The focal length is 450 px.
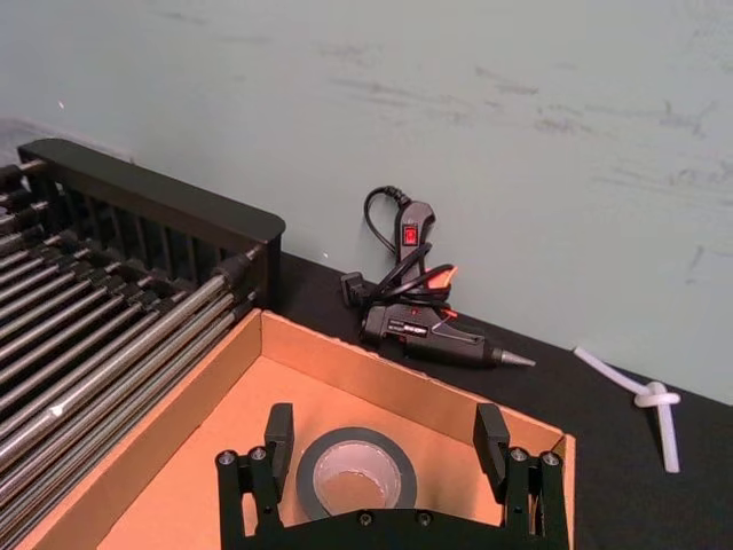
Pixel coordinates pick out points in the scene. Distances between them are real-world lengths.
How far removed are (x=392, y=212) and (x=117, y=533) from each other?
0.26 meters

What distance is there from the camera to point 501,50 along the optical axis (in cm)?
26.2

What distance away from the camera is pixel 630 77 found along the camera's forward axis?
0.803ft

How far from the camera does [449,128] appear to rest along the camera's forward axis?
297 millimetres

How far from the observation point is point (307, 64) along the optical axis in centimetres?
31.5

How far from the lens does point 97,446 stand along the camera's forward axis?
0.644 ft

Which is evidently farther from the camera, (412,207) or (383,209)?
(383,209)

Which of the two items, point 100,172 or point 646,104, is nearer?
point 646,104

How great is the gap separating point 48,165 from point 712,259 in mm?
451

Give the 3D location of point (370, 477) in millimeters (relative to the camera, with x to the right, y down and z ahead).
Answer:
(1, 107, 245)

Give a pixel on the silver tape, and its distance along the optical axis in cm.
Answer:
[356,472], 24.8 cm

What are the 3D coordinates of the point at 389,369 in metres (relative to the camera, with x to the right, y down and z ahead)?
(0.012, 0.052, 0.267)

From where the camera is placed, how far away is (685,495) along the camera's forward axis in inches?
10.45

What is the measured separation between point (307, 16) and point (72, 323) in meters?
0.26

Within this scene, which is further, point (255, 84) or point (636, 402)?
point (255, 84)

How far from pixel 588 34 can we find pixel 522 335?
213 mm

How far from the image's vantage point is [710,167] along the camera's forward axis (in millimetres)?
252

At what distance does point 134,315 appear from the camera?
311 millimetres
